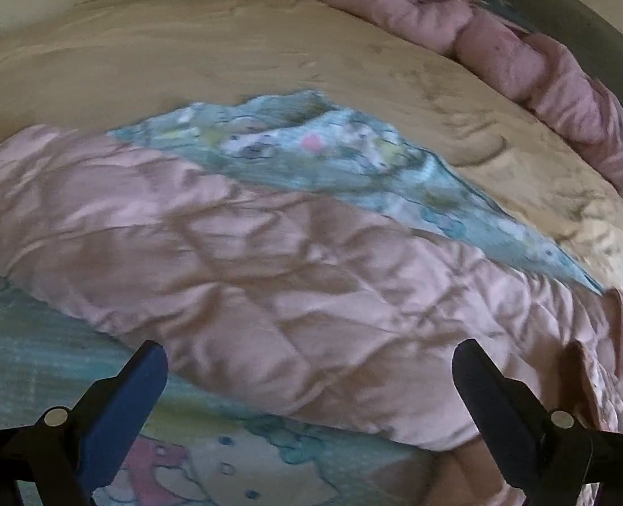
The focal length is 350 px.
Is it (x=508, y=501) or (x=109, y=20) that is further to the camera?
(x=109, y=20)

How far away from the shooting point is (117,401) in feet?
0.231

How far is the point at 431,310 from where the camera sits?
0.223 metres

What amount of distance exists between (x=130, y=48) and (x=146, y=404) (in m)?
0.571

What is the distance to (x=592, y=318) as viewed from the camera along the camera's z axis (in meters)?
0.283

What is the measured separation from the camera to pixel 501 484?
16.0cm

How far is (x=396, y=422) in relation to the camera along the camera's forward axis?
6.29 inches

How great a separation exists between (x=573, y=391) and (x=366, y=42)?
91.2cm

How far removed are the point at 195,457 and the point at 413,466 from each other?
0.133m

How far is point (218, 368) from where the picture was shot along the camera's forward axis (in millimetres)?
160

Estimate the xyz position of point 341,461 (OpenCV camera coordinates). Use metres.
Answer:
(0.018, 0.122, 0.179)

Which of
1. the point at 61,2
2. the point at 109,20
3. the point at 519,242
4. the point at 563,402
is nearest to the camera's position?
the point at 563,402

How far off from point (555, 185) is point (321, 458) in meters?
0.710

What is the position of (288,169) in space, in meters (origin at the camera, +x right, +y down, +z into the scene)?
(-0.022, -0.083, 0.341)

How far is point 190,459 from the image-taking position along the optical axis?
0.513ft

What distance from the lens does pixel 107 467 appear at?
6.0 cm

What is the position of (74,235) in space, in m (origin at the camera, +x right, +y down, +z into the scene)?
(-0.138, -0.010, 0.170)

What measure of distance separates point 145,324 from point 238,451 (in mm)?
85

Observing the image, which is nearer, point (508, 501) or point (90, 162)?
point (508, 501)

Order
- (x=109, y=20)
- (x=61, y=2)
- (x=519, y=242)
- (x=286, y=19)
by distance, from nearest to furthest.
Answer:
(x=519, y=242) → (x=109, y=20) → (x=286, y=19) → (x=61, y=2)

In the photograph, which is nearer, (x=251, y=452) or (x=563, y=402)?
(x=251, y=452)

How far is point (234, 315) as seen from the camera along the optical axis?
170 millimetres

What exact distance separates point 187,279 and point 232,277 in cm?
2.5
